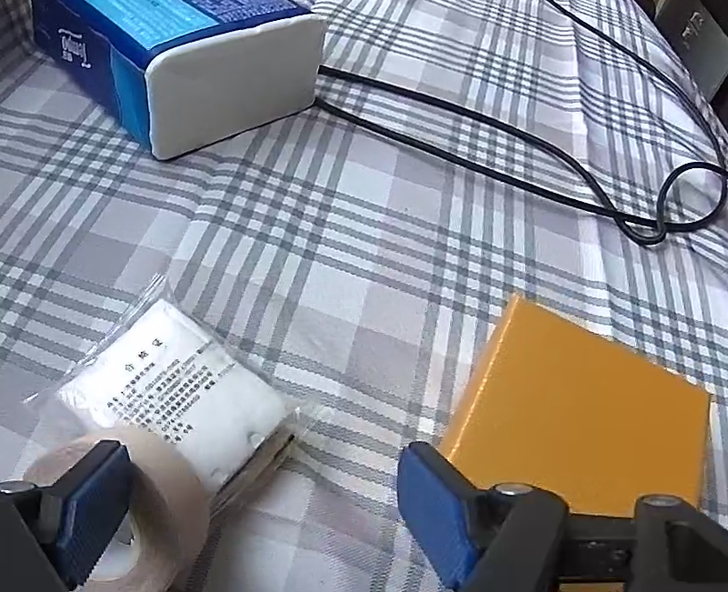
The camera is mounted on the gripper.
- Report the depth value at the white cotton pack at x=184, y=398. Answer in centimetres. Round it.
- 19 centimetres.
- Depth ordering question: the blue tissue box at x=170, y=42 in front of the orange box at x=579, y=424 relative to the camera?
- No.
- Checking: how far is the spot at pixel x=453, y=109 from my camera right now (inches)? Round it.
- 15 inches.
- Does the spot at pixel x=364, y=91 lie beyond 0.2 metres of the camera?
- Yes.
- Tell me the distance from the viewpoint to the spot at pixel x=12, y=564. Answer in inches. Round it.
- 3 inches.
